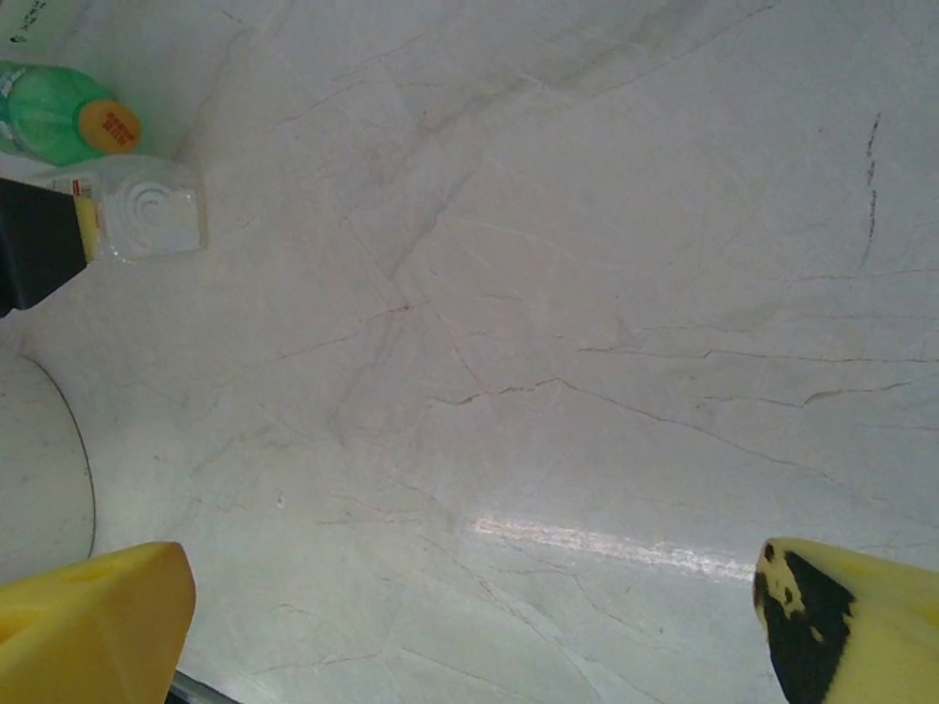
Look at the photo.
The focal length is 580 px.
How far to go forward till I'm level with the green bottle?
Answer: 30.2 centimeters
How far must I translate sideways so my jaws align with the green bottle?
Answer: 24.5 centimeters to the left
